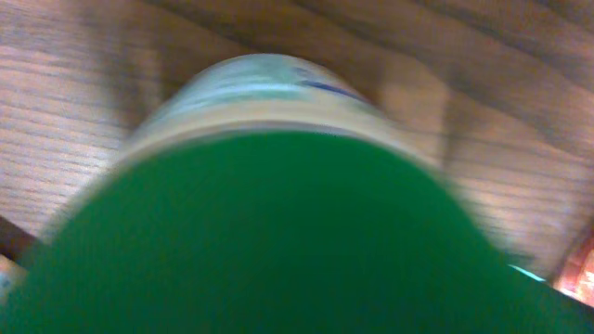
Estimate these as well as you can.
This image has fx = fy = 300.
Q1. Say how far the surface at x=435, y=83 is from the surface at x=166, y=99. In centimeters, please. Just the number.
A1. 8.4

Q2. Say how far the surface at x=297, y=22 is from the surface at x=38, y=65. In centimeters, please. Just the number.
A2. 7.3

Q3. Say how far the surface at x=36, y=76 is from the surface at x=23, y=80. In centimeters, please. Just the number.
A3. 0.4

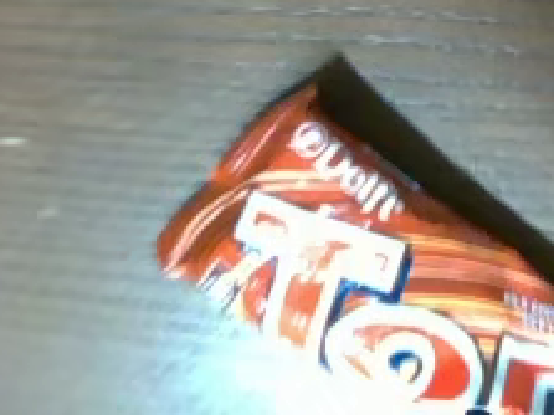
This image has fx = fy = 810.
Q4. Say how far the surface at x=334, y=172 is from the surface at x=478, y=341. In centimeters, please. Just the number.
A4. 4.5

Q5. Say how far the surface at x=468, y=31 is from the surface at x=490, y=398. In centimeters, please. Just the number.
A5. 7.6

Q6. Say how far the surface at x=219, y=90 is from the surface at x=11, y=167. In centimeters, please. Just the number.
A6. 5.4

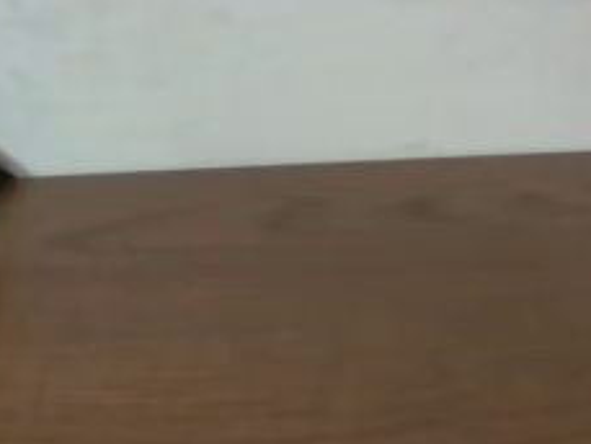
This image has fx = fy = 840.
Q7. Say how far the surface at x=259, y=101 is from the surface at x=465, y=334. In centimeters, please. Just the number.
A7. 24.8

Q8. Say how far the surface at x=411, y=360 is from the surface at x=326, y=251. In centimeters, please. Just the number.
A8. 11.3

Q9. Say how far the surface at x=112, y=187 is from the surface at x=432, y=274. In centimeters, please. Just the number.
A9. 23.9

